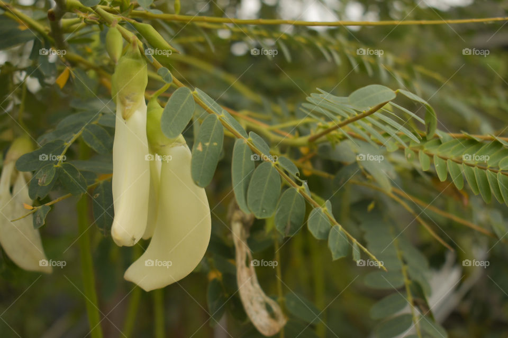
In this image, the point at (212, 257) is behind the white flower @ (174, 226) by roughly 87 mm.
In camera coordinates, the light green leaf @ (207, 150) has a depth of 252 mm.
Comparing how far the point at (37, 56) and the point at (180, 254) are from the camera, the nearer is the point at (180, 254).
